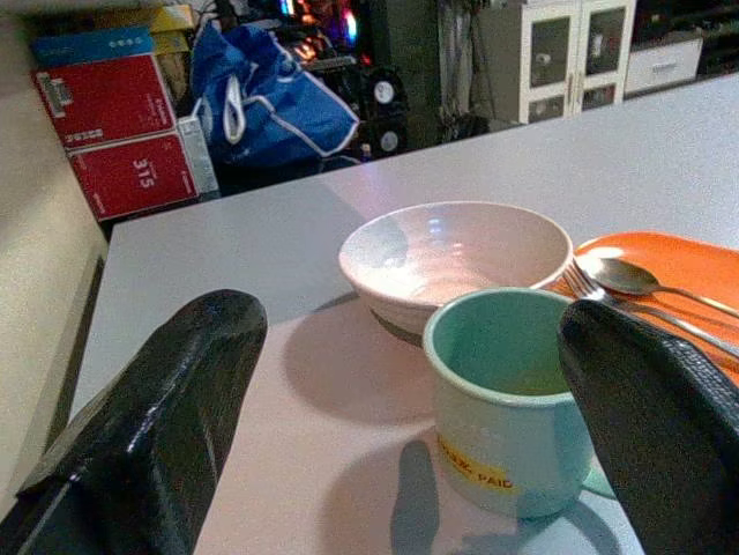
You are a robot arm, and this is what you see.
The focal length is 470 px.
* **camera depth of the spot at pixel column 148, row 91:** 25.7 inches
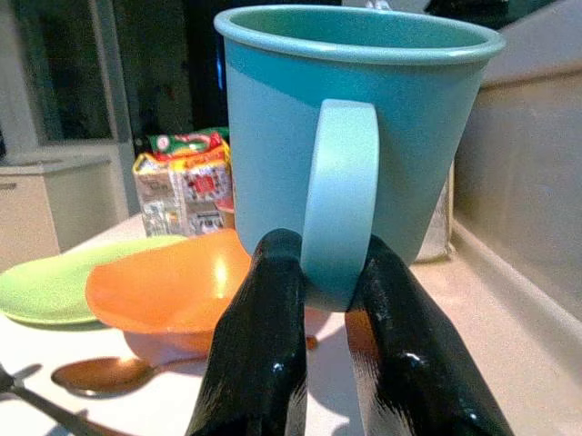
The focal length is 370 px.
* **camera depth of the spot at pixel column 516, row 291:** 12.3 inches
